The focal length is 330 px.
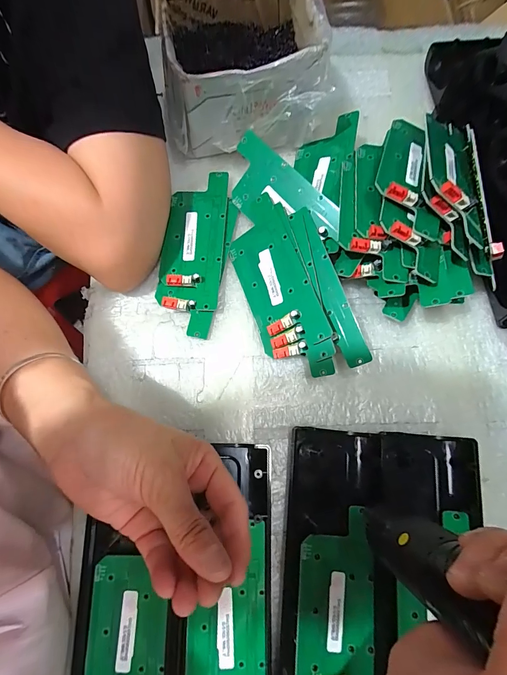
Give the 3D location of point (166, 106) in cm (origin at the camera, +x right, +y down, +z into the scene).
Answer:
(-9.1, -23.6, 34.5)

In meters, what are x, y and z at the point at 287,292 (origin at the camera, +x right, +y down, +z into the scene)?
(0.027, -0.035, 0.271)

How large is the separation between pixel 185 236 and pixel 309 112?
149 millimetres

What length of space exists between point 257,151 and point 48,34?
19.4 cm

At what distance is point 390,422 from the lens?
0.272 metres

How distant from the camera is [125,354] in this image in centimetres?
27.0

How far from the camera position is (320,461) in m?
0.258

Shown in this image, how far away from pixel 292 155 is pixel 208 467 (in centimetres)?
30.3

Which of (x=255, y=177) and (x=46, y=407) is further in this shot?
(x=255, y=177)

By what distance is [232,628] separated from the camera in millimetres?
217

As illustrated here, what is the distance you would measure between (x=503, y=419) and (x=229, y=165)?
0.332 m

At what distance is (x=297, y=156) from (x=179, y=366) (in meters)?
0.232

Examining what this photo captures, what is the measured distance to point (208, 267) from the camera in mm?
289

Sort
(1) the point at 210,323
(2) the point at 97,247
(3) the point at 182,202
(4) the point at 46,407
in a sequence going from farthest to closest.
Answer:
1. (3) the point at 182,202
2. (1) the point at 210,323
3. (2) the point at 97,247
4. (4) the point at 46,407

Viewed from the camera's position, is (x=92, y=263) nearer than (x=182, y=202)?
Yes

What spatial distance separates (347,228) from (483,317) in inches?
5.84

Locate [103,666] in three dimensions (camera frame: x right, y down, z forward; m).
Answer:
(-0.103, 0.226, 0.203)

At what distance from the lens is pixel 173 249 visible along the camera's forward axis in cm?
29.8

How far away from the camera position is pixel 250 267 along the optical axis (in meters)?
0.290

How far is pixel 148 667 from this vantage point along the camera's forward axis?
20.7cm

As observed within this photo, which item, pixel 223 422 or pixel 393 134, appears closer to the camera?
pixel 223 422

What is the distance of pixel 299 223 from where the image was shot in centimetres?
28.5

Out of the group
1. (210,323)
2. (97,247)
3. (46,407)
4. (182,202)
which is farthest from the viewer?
(182,202)
